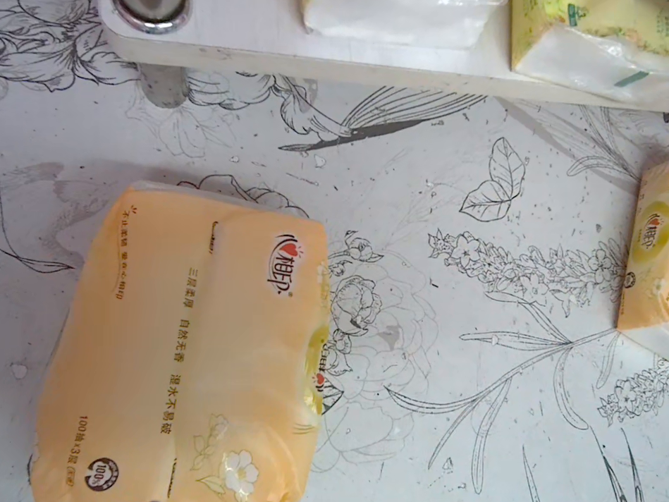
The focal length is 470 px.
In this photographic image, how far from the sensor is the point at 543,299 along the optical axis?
29.8cm

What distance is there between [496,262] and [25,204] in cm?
25.6

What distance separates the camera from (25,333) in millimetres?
232

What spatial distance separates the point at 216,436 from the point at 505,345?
17.7 centimetres

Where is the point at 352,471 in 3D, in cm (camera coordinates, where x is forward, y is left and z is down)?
(24.6, -1.1, 10.8)

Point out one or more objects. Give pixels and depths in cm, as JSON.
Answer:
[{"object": "orange-yellow pack", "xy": [181, 366], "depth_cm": 19.9}]

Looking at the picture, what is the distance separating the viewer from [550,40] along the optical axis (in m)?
0.23

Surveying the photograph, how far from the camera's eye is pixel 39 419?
0.19 m

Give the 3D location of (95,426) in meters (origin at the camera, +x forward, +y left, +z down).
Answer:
(0.191, 0.089, 0.063)

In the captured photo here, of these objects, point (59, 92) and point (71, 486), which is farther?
point (59, 92)

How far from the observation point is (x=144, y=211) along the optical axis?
0.704ft

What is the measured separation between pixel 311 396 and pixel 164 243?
8.8 centimetres

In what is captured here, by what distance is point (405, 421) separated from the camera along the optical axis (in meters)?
0.26

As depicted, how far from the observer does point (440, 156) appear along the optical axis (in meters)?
0.30

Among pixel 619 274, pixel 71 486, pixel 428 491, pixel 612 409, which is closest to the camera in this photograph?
pixel 71 486

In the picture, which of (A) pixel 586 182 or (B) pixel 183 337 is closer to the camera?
(B) pixel 183 337

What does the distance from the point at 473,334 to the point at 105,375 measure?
7.57 inches

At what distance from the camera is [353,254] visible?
0.28 metres
